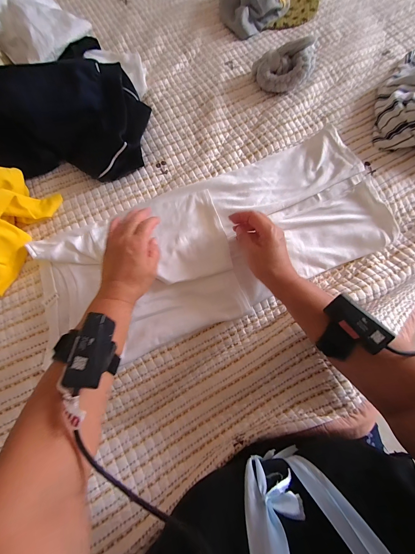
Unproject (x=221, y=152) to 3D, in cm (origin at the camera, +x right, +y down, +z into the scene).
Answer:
(3.0, -25.8, 49.6)

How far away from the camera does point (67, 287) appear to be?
0.399m

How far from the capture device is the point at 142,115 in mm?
468

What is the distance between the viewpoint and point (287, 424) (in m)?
0.353

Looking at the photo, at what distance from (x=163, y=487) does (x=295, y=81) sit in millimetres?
780

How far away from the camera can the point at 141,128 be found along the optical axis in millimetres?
459

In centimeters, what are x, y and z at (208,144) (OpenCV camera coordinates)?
(0.2, -27.8, 50.1)

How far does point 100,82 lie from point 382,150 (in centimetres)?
55.0

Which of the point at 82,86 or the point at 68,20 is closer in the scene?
the point at 82,86

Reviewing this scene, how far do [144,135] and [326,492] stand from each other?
62.3cm

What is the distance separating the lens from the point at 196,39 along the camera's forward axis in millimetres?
599

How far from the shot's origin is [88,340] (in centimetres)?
23.4

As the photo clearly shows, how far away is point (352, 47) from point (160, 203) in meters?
0.597

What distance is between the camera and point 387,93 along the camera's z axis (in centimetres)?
48.5

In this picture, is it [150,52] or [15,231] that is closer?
[15,231]

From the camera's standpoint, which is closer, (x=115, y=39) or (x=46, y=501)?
(x=46, y=501)

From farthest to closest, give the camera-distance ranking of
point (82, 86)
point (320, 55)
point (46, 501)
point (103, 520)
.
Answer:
point (320, 55) → point (82, 86) → point (103, 520) → point (46, 501)

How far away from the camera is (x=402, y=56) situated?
54.1cm

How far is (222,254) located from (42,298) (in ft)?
1.008

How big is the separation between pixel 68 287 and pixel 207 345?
0.827 feet

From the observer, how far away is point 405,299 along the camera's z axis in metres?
0.497

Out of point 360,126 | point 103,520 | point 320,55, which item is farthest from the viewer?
point 320,55

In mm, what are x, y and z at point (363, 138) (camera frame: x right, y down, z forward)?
(321, -284, 486)
